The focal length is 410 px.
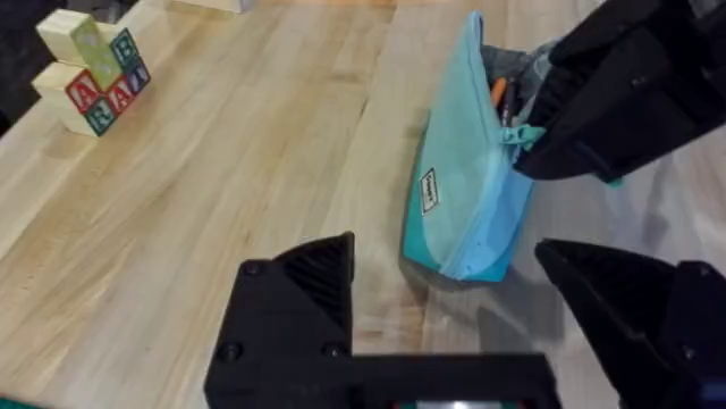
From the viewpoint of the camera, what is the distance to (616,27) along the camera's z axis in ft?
0.614

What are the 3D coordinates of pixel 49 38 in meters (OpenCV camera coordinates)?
(-0.253, -0.139, 0.337)

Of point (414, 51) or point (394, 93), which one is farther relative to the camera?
point (414, 51)

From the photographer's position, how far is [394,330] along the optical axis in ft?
0.945

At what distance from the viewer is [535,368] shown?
3.57 inches

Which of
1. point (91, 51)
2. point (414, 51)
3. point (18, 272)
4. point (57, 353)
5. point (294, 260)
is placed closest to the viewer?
point (294, 260)

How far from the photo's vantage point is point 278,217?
339 mm

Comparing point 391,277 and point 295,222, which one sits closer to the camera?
point 391,277

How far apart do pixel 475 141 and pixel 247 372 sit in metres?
0.212

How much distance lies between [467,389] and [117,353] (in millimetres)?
270

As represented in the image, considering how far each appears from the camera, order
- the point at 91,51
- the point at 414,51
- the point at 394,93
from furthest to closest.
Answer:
the point at 414,51, the point at 394,93, the point at 91,51

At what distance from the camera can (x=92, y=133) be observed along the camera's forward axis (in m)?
0.380

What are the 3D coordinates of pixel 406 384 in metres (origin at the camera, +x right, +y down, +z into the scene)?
(0.010, 0.039, 0.091)

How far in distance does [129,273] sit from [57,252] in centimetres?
6.3

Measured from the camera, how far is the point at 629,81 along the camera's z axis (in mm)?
166

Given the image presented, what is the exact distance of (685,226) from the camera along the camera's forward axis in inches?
13.46

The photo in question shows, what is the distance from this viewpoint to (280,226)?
334 millimetres

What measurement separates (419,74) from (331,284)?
359mm

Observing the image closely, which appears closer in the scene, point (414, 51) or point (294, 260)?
point (294, 260)

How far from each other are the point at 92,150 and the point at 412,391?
1.298ft

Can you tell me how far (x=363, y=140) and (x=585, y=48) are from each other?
21.5 centimetres

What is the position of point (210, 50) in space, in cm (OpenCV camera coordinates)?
(-16.7, -17.7, 46.3)

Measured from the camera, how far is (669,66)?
0.503ft
